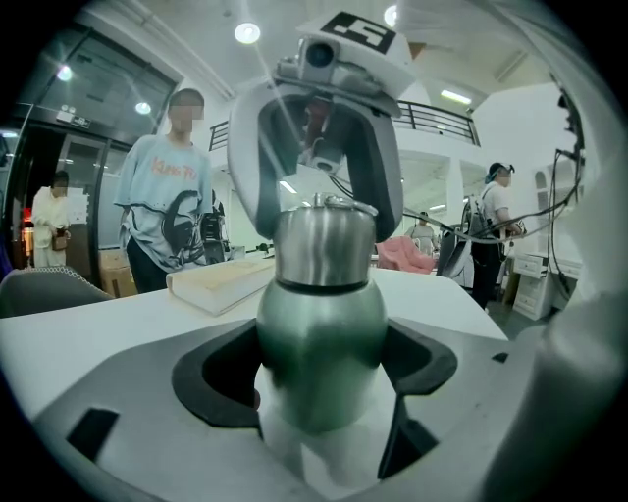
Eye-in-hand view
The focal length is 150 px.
1. Checking: how far is the point at 343,371 from my camera right now, in cm? Round it. Leave out the unit.
6
2. Depth reading at the point at 236,212, in cm? Round it. Leave out the unit.
404
3. Camera-to-point at 290,317 range, in cm? Round it. Leave out the unit.
7
4. Could you estimate how much farther the point at 431,135 is from the camera than the point at 326,376, in cm? Round it. Leave out the unit.
196
5. Measure the point at 343,371 to the point at 236,212, straight line. I need it in cm. Round it. Leave out the unit.
480
6. Which lies at a shorter distance from the camera: the point at 383,208 or the point at 382,285?
point at 383,208
